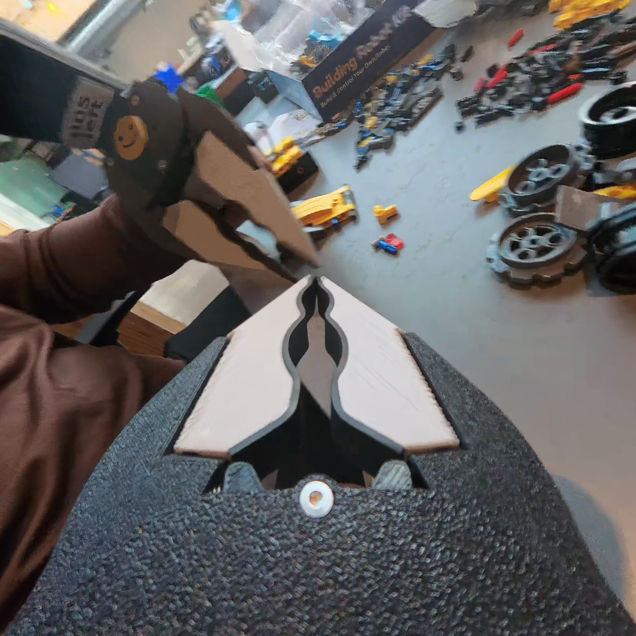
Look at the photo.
The z-distance from the camera to pixel (362, 295) is 19.9 cm.
The camera sees pixel (133, 71) at a depth of 444.1 cm.
From the camera's viewpoint, the closer of pixel (26, 125) and pixel (114, 409) is pixel (26, 125).
Seen from the camera, of pixel (43, 442) and pixel (224, 179) the further one is pixel (43, 442).
From where the picture was taken, pixel (102, 427) is about 27.9 cm away.
